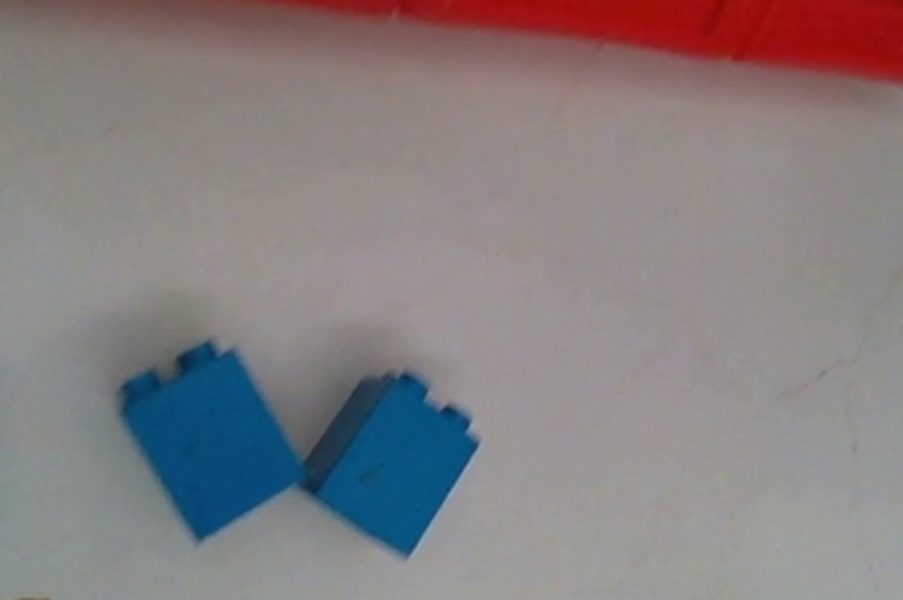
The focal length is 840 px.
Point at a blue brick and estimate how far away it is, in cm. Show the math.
Position in the image: (214, 443)
Opposite edges: (175, 378), (252, 507)
Span in pixels = sqrt((252 - 175)^2 + (507 - 378)^2) = 150 px
Real span: about 3.7 cm
Distance from the camera = focal length * real span / span in pixels = 840 * 3.7 / 150 = 20.7 cm
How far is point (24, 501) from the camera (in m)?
0.22
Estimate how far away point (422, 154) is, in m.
0.27
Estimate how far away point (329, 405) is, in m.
0.25
